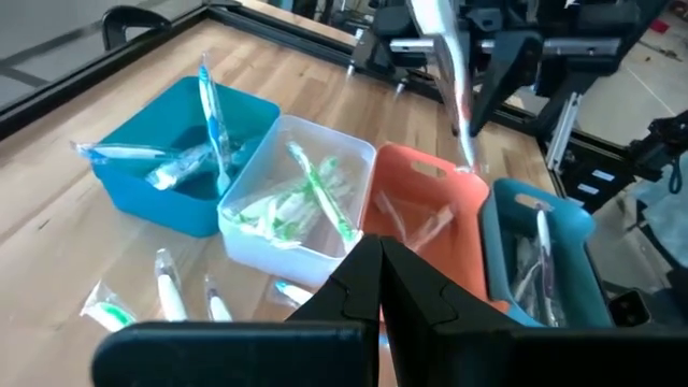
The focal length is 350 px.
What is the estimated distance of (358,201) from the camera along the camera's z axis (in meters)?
0.375

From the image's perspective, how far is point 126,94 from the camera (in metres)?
0.469

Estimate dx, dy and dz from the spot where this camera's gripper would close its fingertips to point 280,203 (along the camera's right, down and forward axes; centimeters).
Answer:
(-7.0, -1.3, 20.7)

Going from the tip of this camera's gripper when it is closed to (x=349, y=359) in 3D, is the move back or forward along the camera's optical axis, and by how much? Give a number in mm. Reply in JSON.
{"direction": "back", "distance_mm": 74}

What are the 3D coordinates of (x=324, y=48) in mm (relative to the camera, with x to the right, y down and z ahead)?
(-45, -300, 706)

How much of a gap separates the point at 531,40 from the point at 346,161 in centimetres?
24.0

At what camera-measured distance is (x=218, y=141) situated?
38.6 cm

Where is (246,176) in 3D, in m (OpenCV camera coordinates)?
(-0.098, -0.019, 0.343)

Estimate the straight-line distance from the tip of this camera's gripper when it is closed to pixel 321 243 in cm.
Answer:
21.0

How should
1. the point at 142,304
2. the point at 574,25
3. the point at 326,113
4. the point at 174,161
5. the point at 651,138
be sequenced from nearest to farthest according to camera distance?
the point at 574,25, the point at 142,304, the point at 174,161, the point at 326,113, the point at 651,138

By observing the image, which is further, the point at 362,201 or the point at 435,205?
the point at 435,205

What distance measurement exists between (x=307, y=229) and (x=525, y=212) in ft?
1.008

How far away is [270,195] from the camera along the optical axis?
13.37 inches

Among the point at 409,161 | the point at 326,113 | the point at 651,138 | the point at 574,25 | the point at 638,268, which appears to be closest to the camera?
the point at 574,25

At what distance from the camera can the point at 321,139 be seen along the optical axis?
42.7 centimetres

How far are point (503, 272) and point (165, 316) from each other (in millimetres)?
306

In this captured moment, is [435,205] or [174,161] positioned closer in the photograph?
[174,161]

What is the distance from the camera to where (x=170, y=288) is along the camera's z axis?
29.6cm

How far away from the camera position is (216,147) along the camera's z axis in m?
0.383

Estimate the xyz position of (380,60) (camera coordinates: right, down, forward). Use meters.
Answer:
(0.067, -0.270, 0.691)

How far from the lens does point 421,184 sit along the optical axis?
448mm

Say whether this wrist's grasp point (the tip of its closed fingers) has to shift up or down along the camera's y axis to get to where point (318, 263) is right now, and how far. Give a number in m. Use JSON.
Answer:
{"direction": "down", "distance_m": 0.041}

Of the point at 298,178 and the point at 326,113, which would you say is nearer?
the point at 298,178

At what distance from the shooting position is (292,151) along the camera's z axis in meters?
0.410

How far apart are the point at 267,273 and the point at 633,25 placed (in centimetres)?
34.6

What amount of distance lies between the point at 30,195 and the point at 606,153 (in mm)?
941

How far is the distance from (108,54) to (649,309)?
765 millimetres
